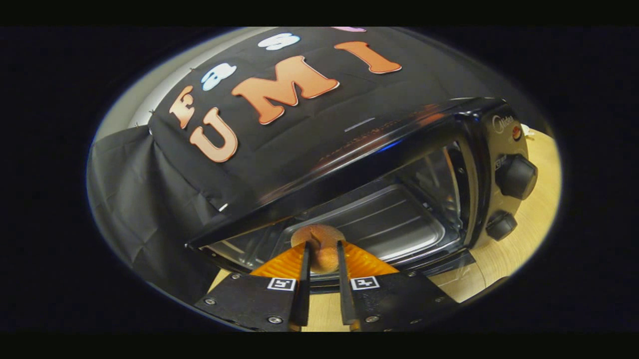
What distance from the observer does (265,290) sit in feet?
0.199

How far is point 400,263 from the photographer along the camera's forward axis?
145mm

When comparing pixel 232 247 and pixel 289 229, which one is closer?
pixel 232 247

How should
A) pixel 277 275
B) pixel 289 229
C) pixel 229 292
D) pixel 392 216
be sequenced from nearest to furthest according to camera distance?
pixel 229 292 < pixel 277 275 < pixel 392 216 < pixel 289 229

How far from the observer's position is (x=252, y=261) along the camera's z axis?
8.94 inches

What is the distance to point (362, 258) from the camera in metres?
0.103

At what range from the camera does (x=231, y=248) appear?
0.210 metres

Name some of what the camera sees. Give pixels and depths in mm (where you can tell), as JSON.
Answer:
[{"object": "lowered door", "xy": [439, 267], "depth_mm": 119}, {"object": "black toaster oven", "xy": [449, 149]}, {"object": "metal tray", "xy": [379, 224], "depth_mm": 192}, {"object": "round brown bun", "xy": [319, 239]}, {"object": "wooden table", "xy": [534, 219]}]

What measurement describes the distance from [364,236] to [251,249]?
0.191 metres

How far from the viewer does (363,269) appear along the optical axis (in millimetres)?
89

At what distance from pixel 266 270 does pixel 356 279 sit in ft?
0.193

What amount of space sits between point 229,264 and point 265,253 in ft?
0.248

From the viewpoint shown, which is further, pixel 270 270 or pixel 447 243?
pixel 447 243

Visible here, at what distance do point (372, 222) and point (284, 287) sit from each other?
6.27 inches

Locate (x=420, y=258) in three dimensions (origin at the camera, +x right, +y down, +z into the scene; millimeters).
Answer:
(103, 89, 137)

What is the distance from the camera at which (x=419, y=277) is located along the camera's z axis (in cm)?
6.3

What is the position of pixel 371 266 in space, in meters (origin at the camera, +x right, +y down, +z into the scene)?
(0.031, 0.060, 0.092)

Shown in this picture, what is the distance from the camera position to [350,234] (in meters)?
0.205
